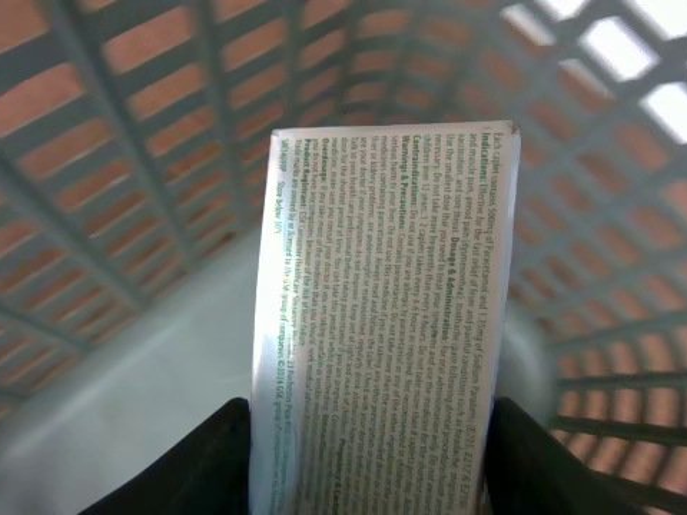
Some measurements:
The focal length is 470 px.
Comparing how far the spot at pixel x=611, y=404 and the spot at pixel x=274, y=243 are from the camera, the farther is the spot at pixel x=611, y=404.
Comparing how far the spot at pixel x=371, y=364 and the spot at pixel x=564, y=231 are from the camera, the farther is the spot at pixel x=564, y=231.
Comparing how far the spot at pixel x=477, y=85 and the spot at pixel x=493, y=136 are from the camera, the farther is the spot at pixel x=477, y=85.
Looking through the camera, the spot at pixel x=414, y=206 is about 0.084 metres away.
